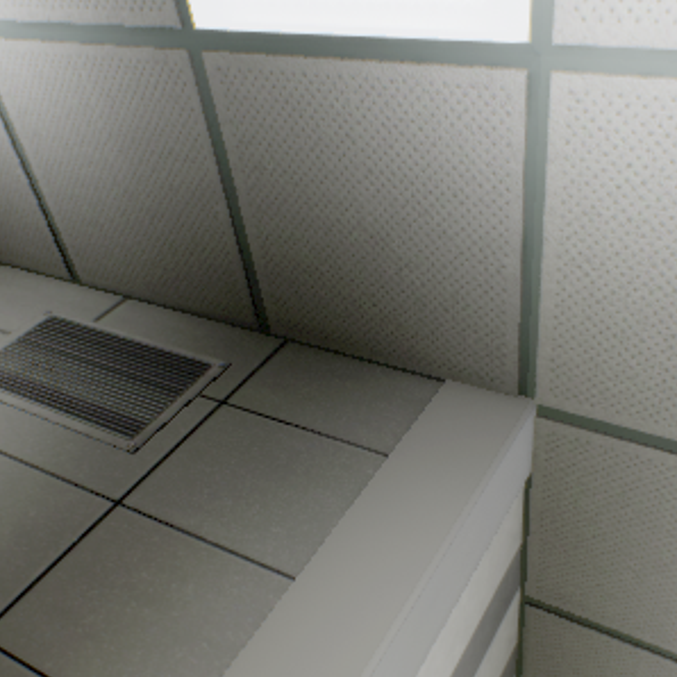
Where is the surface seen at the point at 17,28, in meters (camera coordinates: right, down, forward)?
(-1.02, -0.97, 2.54)

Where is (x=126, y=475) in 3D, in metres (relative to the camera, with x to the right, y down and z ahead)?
(-0.64, 0.43, 2.21)

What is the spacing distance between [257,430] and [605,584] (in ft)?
4.40

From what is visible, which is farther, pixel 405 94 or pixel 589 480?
pixel 589 480

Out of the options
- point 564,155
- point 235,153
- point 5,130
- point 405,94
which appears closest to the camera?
point 564,155

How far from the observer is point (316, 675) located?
153cm

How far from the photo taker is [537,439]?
224 cm

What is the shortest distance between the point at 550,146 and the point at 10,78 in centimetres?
192

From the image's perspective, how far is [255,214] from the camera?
2390 mm

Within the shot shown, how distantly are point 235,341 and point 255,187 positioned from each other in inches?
24.8

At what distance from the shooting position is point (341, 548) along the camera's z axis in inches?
71.5

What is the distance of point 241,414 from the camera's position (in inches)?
93.2

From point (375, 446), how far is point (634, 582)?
1057mm

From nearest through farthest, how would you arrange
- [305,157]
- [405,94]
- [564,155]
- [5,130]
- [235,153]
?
[564,155], [405,94], [305,157], [235,153], [5,130]

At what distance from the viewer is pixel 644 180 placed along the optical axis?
5.40 feet

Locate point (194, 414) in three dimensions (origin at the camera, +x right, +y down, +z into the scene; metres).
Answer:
(-0.47, 0.26, 2.40)

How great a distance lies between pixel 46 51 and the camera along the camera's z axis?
251 centimetres

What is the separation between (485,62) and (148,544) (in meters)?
1.48

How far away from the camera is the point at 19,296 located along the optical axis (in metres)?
3.23

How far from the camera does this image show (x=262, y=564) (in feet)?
6.07

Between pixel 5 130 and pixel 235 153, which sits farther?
pixel 5 130

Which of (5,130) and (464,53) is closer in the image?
(464,53)

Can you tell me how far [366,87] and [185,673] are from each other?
4.89 feet
